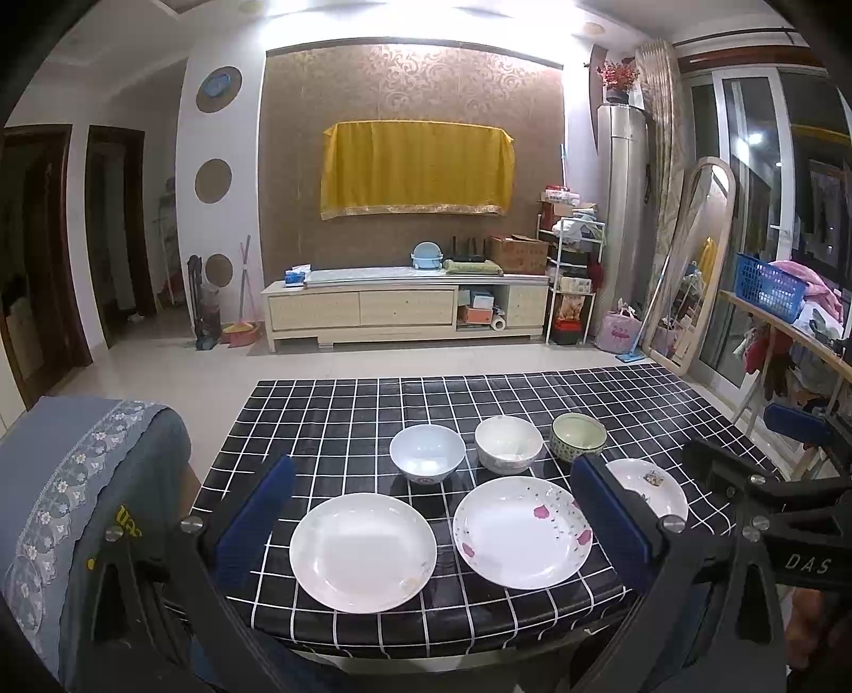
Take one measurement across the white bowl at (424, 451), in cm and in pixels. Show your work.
True size: about 10.2 cm
Opposite edges: (405, 428), (450, 473)
Size in the image = sqrt((450 - 405)^2 + (473 - 428)^2) = 64 px
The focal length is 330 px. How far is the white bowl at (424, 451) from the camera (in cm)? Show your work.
Distance = focal length * true size / size in the image = 330 * 10.2 / 64 = 52.6 cm
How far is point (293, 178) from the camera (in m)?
1.720
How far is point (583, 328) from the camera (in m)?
2.035
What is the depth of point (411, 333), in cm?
192.1
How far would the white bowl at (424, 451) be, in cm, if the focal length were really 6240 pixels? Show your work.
Distance = focal length * true size / size in the image = 6240 * 10.2 / 64 = 994.5 cm
